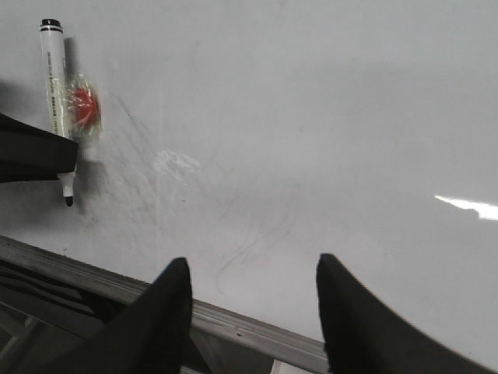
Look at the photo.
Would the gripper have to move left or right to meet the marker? left
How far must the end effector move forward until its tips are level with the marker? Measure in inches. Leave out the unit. 8.3
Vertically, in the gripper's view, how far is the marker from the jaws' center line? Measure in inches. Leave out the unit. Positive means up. 2.9
